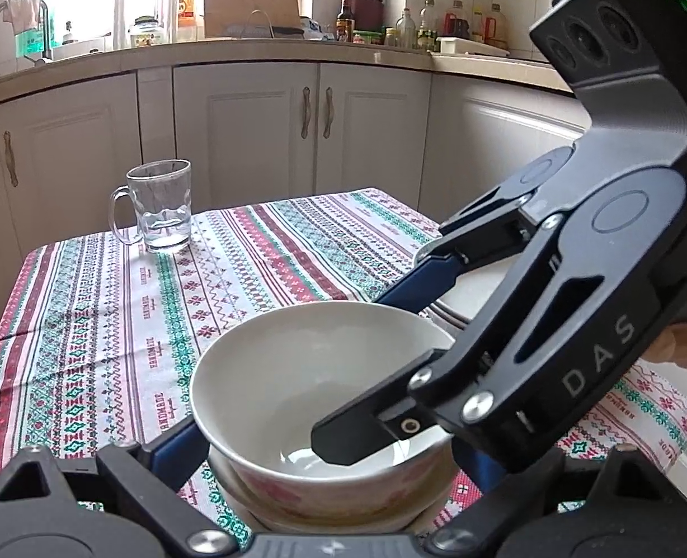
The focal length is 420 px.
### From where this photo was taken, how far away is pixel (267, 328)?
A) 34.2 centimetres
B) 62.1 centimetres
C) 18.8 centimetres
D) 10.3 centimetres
C)

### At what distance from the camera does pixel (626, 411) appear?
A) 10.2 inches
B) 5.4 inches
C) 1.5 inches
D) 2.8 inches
A)

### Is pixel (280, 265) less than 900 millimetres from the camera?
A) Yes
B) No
A)

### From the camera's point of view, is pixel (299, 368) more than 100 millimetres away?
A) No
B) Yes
B)

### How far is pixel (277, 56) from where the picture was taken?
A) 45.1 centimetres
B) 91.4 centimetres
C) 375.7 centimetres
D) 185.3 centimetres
B)

